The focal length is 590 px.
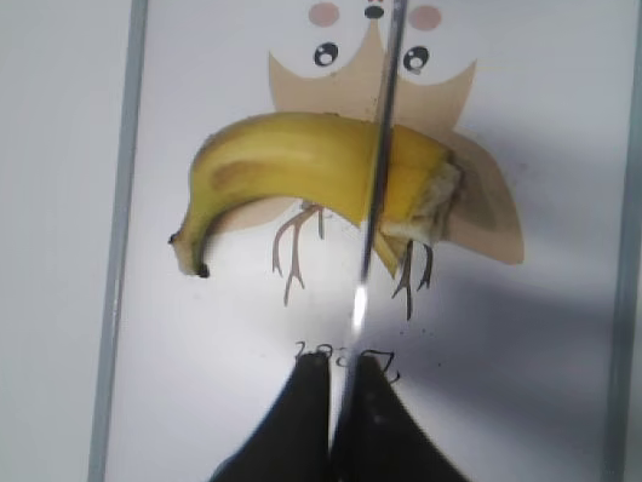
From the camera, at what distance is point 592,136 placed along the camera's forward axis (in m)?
0.25

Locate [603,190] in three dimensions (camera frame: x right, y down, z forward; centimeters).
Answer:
(11.7, -2.1, 24.7)

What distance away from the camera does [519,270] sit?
0.25 meters

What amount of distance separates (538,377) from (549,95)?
4.67 inches

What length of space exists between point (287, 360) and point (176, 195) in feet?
0.30

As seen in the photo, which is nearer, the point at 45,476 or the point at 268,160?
the point at 268,160

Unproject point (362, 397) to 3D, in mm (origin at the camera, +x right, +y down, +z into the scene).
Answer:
(7, 26, 97)

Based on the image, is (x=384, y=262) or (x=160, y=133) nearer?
(x=384, y=262)

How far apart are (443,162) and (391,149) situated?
0.02 meters

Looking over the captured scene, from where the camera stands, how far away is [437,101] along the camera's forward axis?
0.26 metres

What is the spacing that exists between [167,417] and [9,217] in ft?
0.42

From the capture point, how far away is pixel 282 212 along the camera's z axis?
270 millimetres

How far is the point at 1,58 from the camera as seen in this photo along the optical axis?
0.30 m

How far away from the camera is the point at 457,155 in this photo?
0.842 feet

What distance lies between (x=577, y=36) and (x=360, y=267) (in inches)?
5.21

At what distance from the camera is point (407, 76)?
0.857ft

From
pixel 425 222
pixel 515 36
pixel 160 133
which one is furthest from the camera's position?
pixel 160 133

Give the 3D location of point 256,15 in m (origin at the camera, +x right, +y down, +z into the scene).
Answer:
(-0.030, -0.103, 0.274)

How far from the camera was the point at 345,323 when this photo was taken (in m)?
0.26

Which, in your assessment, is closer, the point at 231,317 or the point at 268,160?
the point at 268,160

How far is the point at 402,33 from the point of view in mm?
262

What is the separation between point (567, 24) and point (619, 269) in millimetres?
104

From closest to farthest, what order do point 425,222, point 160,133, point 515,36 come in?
1. point 425,222
2. point 515,36
3. point 160,133
